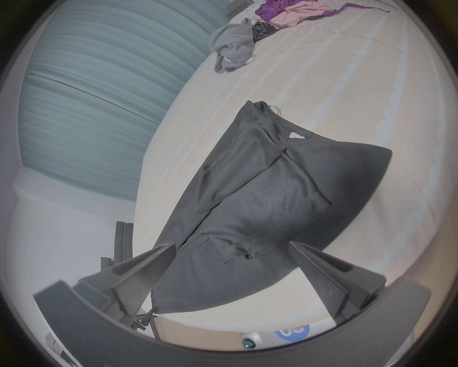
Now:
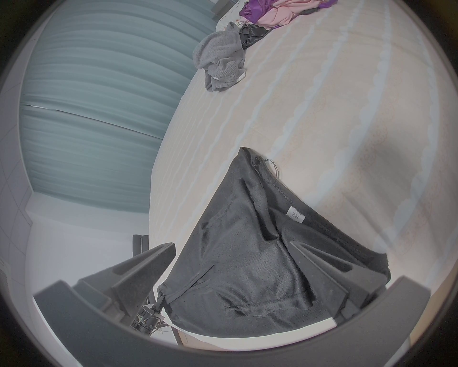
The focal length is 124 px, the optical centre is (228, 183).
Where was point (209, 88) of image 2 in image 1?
[218, 70]
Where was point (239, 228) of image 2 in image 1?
[244, 154]
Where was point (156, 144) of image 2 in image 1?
[153, 128]
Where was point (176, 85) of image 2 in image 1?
[181, 73]
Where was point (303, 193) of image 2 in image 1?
[301, 123]
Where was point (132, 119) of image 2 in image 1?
[132, 101]
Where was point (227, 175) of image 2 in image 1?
[233, 122]
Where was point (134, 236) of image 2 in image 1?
[117, 222]
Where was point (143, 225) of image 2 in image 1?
[129, 213]
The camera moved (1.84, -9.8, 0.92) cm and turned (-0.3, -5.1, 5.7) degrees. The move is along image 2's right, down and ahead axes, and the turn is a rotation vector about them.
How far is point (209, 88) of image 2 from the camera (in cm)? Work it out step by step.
In image 1: (218, 70)
Lens distortion: too large to triangulate
Depth ≈ 37.5 cm
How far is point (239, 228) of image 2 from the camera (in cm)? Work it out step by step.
In image 1: (244, 154)
Lens distortion: small
Corrected for the turn = (244, 154) rotated by (0.3, 5.1, -5.7) degrees = (252, 151)
Disparity in y = 151 - 228 = -77 px
Pixels from centre = 151 - 183 = -32 px
Depth = (focal length × move down - pixels from centre × move ahead) / disparity = (124 × (-9.8) - (-32) × 0.92) / (-77) = (-1215.2 - (-29.44)) / (-77) = -1185.76 / (-77) = 15.4 cm
